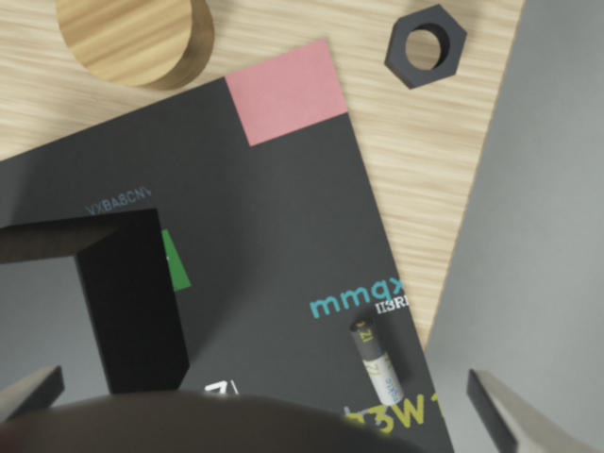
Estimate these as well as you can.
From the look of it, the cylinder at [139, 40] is 183 mm from the camera.
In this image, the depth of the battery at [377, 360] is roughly 241 mm.
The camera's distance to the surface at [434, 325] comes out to 1088 mm.
